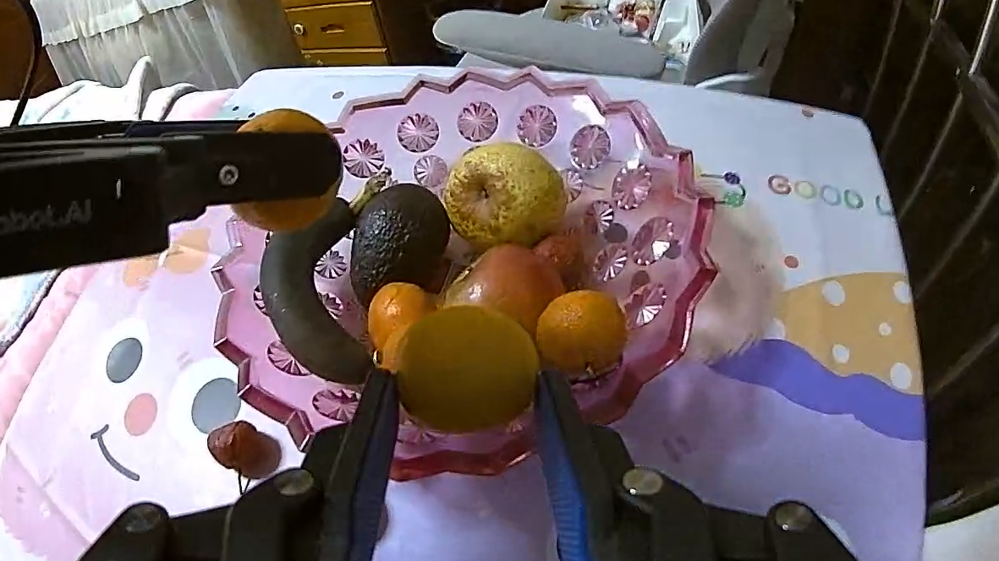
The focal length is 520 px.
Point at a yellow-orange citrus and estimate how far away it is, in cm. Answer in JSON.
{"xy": [469, 367], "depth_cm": 11.4}
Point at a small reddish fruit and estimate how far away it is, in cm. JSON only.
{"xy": [244, 447], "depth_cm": 26.0}
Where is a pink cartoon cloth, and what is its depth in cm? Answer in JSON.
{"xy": [803, 327], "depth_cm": 26.3}
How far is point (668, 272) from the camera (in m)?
0.246
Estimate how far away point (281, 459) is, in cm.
27.3
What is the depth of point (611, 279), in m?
0.284
